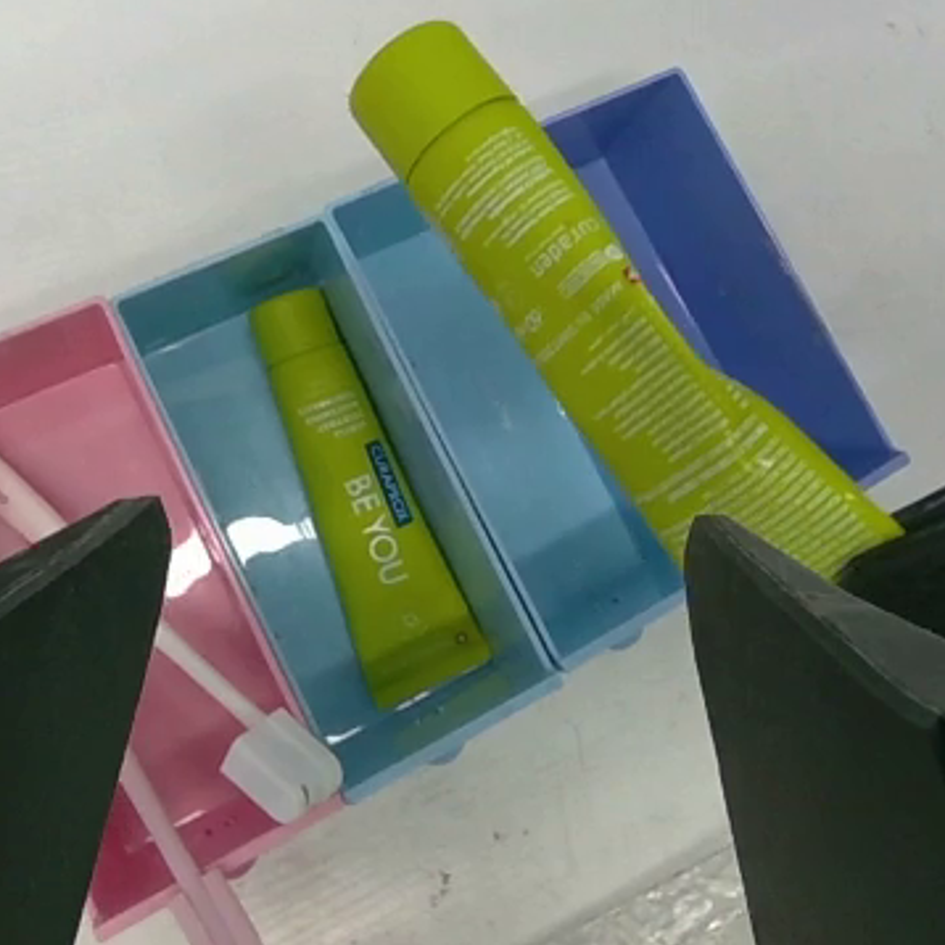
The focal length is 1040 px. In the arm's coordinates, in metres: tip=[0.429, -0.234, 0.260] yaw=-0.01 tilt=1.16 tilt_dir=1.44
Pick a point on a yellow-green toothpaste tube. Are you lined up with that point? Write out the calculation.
Yellow-green toothpaste tube: at (418, 637)
Going straight down, the gripper lands at: (278, 624)
Offset right in the picture ≈ 0.049 m
Offset up in the picture ≈ -0.004 m
Picture right, in the arm's axes = (cos(yaw), sin(yaw)) = (cos(-0.01), sin(-0.01)) = (1.000, -0.010)
Picture up, in the arm's axes = (-sin(yaw), cos(yaw)) = (0.010, 1.000)
Move = offset right · picture right + offset up · picture up = 0.049 · (1.000, -0.010) + (-0.004) · (0.010, 1.000) = (0.049, -0.004) m
Goal = tip + move = (0.429, -0.234) + (0.049, -0.004) = (0.478, -0.238) m
Length of the move = √(0.049² + (-0.004)²) = 0.049 m
Lined up (within 0.02 m)? 0.049 ≥ 0.02, so no
